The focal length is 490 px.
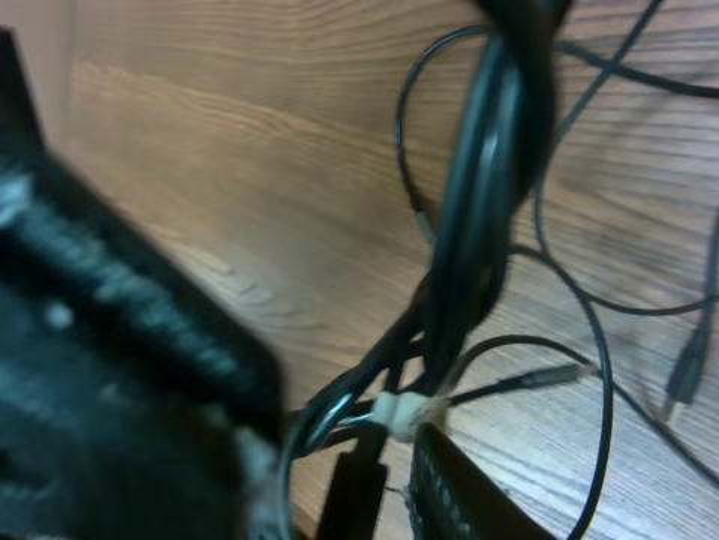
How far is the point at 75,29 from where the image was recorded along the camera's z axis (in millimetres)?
690

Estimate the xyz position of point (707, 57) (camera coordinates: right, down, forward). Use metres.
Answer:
(0.170, -0.104, 0.246)

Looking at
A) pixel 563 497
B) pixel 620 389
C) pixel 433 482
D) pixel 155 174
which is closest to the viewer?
pixel 433 482

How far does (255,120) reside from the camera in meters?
0.455

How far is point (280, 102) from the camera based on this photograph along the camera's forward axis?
1.419 feet

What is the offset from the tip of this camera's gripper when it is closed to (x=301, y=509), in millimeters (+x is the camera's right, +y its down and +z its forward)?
(-49, 190, 358)

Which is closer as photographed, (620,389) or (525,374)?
(620,389)

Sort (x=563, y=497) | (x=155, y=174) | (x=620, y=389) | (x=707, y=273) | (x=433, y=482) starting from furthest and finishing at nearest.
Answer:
(x=155, y=174) → (x=563, y=497) → (x=620, y=389) → (x=707, y=273) → (x=433, y=482)

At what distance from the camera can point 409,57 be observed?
34.7cm

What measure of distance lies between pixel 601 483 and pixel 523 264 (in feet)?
0.444

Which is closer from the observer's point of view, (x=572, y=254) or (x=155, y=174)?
(x=572, y=254)

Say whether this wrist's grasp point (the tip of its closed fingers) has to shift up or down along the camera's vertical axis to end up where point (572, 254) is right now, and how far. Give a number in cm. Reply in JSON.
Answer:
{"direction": "up", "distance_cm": 4.4}

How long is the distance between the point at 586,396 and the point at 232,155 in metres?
0.372

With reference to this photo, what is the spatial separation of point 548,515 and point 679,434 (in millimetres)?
95

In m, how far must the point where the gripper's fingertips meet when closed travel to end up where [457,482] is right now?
0.032

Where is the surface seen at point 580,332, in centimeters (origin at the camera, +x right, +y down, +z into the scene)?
(12.9, 3.6, 29.2)

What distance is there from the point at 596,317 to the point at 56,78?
804 mm

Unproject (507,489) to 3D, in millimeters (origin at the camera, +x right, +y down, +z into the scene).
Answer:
(97, 145, 327)

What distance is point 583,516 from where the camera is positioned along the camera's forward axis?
0.979ft

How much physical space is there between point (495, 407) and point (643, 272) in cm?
12.4

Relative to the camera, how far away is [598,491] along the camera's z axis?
293 mm

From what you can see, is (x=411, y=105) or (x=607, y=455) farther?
(x=411, y=105)

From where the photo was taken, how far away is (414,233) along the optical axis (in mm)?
357

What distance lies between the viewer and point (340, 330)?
40.8cm

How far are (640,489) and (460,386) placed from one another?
11.5 cm

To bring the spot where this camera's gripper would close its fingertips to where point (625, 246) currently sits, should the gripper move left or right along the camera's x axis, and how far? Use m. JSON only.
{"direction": "right", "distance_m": 0.151}

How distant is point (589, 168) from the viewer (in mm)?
282
